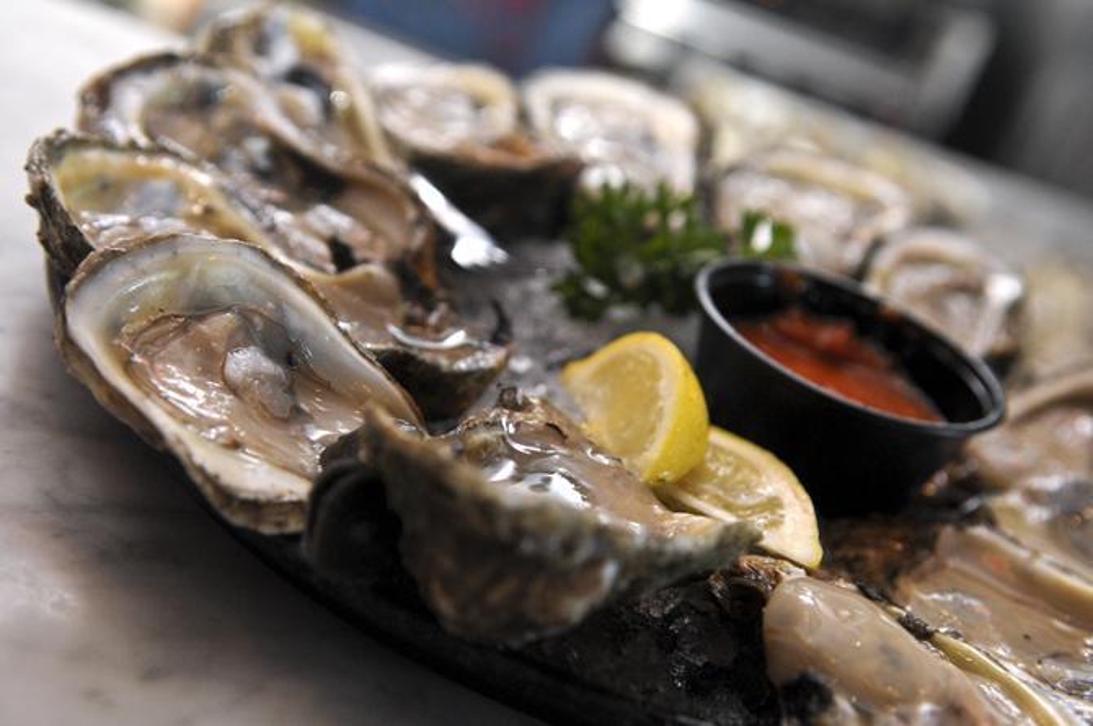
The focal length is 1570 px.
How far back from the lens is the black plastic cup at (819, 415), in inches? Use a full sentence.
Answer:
Seen from the camera, the black plastic cup at (819, 415) lies at a depth of 12.0 in.
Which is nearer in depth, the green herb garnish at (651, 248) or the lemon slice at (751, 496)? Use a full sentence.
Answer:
Measured from the camera, the closer of the green herb garnish at (651, 248) and the lemon slice at (751, 496) is the lemon slice.
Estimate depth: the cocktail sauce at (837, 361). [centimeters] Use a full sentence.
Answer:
The cocktail sauce at (837, 361) is at a depth of 33.6 cm.
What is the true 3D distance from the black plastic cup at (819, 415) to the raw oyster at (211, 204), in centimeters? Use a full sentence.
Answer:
Between the black plastic cup at (819, 415) and the raw oyster at (211, 204), the distance is 12.4 cm.
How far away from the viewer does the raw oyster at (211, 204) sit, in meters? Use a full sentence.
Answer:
The raw oyster at (211, 204) has a depth from the camera of 0.300 m.
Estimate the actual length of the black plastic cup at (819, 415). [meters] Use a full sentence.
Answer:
The longest visible dimension of the black plastic cup at (819, 415) is 0.062 m.
